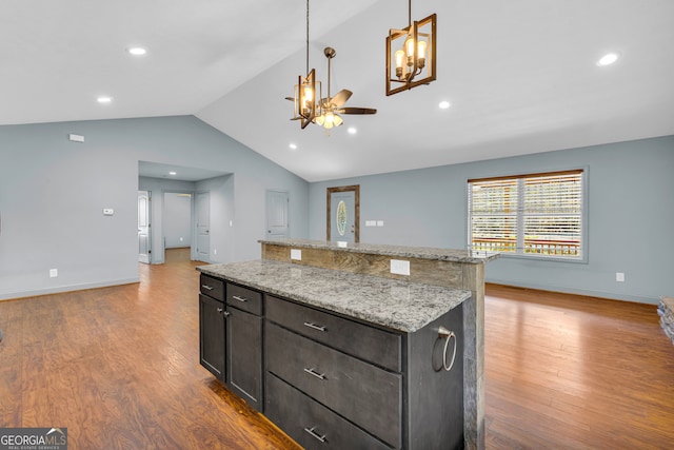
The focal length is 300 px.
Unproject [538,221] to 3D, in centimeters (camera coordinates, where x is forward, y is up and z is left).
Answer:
(509, 5, -344)

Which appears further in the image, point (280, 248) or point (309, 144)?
point (309, 144)

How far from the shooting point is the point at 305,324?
1.48 metres

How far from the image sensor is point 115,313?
3.82m

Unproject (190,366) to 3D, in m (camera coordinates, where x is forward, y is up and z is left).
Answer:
(2.51, -1.19, 1.23)

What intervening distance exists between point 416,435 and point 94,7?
3.30 meters

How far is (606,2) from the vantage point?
2541 mm

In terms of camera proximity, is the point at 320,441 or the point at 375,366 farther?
the point at 320,441

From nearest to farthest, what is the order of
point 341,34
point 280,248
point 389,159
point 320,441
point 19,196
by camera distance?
1. point 320,441
2. point 280,248
3. point 341,34
4. point 19,196
5. point 389,159

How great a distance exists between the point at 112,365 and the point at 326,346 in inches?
88.0

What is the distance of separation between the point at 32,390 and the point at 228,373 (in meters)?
1.43

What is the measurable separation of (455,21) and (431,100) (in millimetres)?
1186

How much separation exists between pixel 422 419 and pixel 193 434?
4.41 ft

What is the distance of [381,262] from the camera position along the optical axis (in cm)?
188

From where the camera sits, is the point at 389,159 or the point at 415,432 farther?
the point at 389,159

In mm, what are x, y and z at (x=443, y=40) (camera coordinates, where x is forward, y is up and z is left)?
(3260, 2015, -1169)

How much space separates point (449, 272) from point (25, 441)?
2.51m

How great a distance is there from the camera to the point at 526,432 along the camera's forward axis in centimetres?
174

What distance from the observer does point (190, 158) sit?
6234mm

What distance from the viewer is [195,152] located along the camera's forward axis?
6.30 meters

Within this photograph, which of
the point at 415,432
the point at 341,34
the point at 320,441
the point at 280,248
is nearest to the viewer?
the point at 415,432

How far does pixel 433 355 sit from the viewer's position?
1.28 m

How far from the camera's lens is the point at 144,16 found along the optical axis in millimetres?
2379
